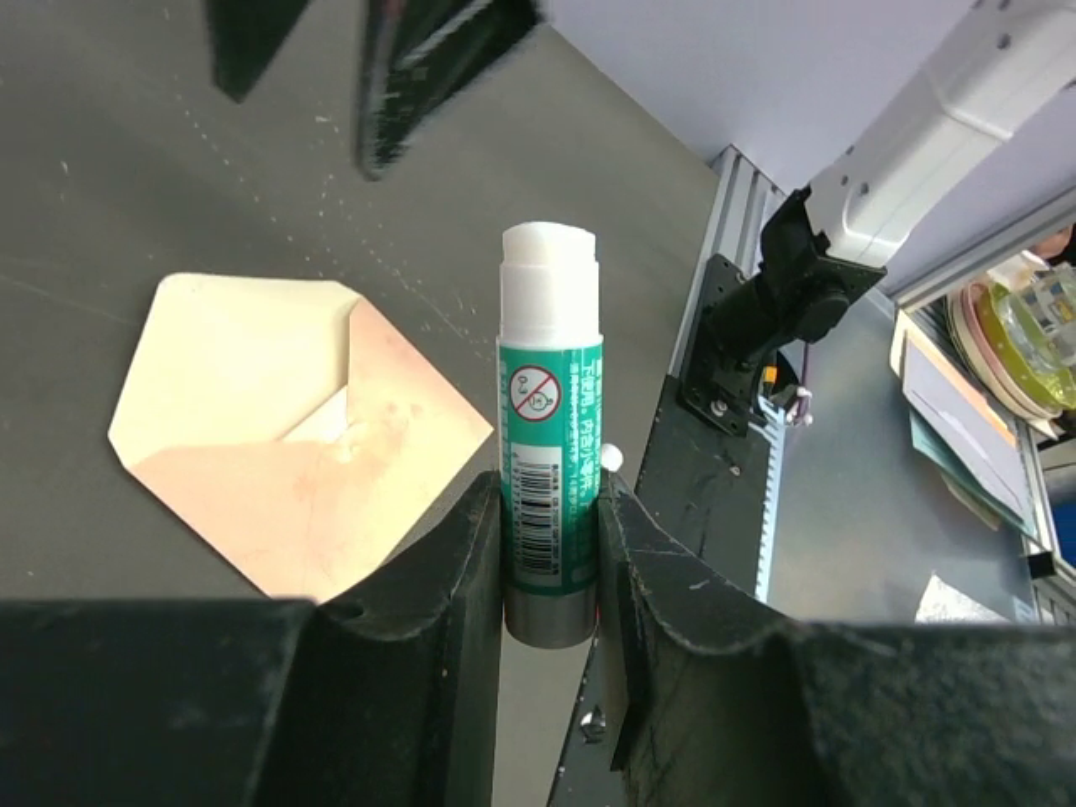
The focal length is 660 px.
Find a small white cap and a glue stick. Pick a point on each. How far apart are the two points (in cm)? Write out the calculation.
Small white cap: pixel (550, 264), depth ≈ 11.2 cm
Glue stick: pixel (550, 337), depth ≈ 11.4 cm
Offset in the image plane ≈ 1.2 cm
Depth offset = 11.4 − 11.2 = 0.2 cm
Total distance = √(offset in the image plane² + depth offset²) = √(1.2² + 0.2²) = 1.2 cm
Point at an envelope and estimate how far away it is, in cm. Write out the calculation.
Pixel: (281, 416)
Edges: (153, 300), (407, 530)
Size in the image = √((407 − 153)² + (530 − 300)²) = 343 px
True size ≈ 17.3 cm
Distance from the camera = focal length × true size / size in the image = 660 × 17.3 / 343 = 33.3 cm
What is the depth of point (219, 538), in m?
0.297
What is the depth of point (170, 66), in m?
0.391
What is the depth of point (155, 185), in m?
0.353
